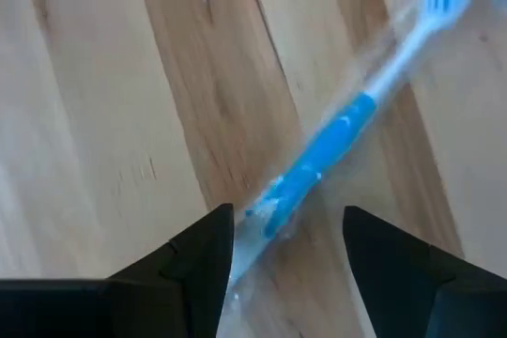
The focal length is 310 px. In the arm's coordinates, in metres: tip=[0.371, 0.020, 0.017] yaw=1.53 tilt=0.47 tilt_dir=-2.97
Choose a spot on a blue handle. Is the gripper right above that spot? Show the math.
Blue handle: pixel (329, 146)
Going straight down, the gripper lands at: (291, 223)
Error right in the picture ~ 0.014 m
Error up in the picture ~ 0.028 m
Picture right, in the arm's axes = (cos(yaw), sin(yaw)) = (cos(1.53), sin(1.53)) = (0.041, 0.999)
Picture up, in the arm's axes = (-sin(yaw), cos(yaw)) = (-0.999, 0.041)
Move = error right * picture right + error up * picture up = 0.014 * (0.041, 0.999) + 0.028 * (-0.999, 0.041) = (-0.027, 0.015) m
Goal = tip + move = (0.371, 0.020) + (-0.027, 0.015) = (0.344, 0.035) m
Distance to move = sqrt((-0.027)**2 + 0.015**2) = 0.031 m
Lined up (within 0.02 m)? 0.031 >= 0.02, so no
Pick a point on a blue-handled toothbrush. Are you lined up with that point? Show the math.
Blue-handled toothbrush: pixel (281, 198)
Going straight down, the gripper lands at: (291, 223)
Error right in the picture ~ -0.004 m
Error up in the picture ~ 0.009 m
Picture right, in the arm's axes = (cos(yaw), sin(yaw)) = (cos(1.53), sin(1.53)) = (0.041, 0.999)
Picture up, in the arm's axes = (-sin(yaw), cos(yaw)) = (-0.999, 0.041)
Move = error right * picture right + error up * picture up = -0.004 * (0.041, 0.999) + 0.009 * (-0.999, 0.041) = (-0.009, -0.004) m
Goal = tip + move = (0.371, 0.020) + (-0.009, -0.004) = (0.362, 0.016) m
Distance to move = sqrt((-0.009)**2 + (-0.004)**2) = 0.010 m
Lined up (within 0.02 m)? 0.010 < 0.02, so yes
